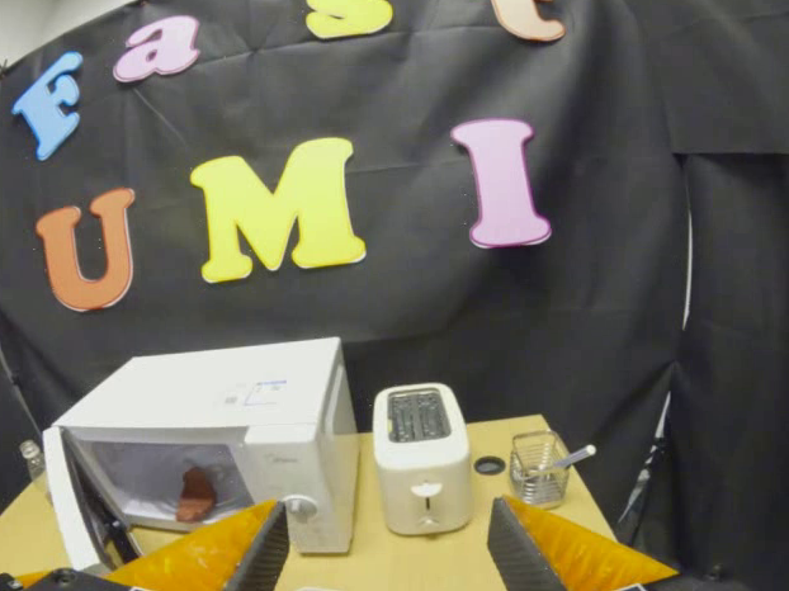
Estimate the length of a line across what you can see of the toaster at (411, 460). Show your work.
Actual size ≈ 12.0 cm
Edge pixels: (375, 464), (470, 455)
Size in the image = √((470 − 375)² + (464 − 455)²) = 95 px
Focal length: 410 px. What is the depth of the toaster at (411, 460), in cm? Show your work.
Distance from the camera = focal length × actual size / size in the image = 410 × 12.0 / 95 = 51.8 cm
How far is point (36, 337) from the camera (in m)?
0.843
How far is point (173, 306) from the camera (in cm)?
86.1
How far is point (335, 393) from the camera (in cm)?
57.1
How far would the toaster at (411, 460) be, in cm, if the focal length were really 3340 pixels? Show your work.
Distance from the camera = focal length × actual size / size in the image = 3340 × 12.0 / 95 = 421.9 cm
